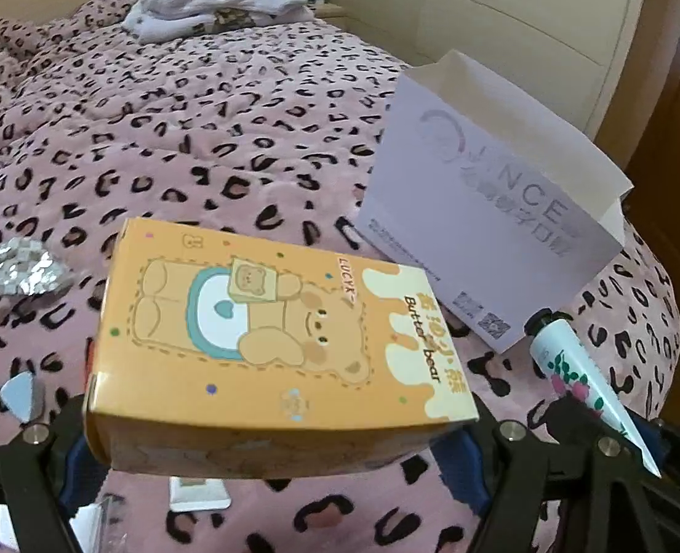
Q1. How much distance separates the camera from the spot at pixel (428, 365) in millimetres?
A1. 81 mm

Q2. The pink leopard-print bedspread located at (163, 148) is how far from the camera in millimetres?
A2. 452 mm

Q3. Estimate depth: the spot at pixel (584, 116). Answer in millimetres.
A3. 891 mm

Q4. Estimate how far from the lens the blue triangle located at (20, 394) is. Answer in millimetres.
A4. 220 mm

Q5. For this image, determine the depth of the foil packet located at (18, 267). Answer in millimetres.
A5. 263 mm

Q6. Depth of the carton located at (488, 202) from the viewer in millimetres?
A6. 245 mm

